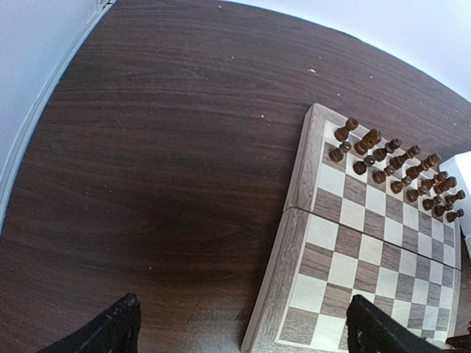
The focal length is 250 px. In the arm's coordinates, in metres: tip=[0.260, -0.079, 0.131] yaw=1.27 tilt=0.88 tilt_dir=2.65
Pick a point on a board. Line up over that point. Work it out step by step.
Board: pixel (352, 238)
Spot straight below the gripper: (213, 300)
Offset right in the image ~ 0.131 m
Offset up in the image ~ 0.055 m
Image right, in the arm's axes = (cos(yaw), sin(yaw)) = (cos(1.27), sin(1.27)) = (0.296, 0.955)
Image up, in the arm's axes = (-sin(yaw), cos(yaw)) = (-0.955, 0.296)
Move = offset right * image right + offset up * image up = 0.131 * (0.296, 0.955) + 0.055 * (-0.955, 0.296) = (-0.014, 0.141) m
Target = tip + move = (0.260, -0.079) + (-0.014, 0.141) = (0.246, 0.062) m
Length of the move = sqrt((-0.014)**2 + 0.141**2) = 0.142 m
Lined up already (within 0.02 m)? 0.142 >= 0.02, so no
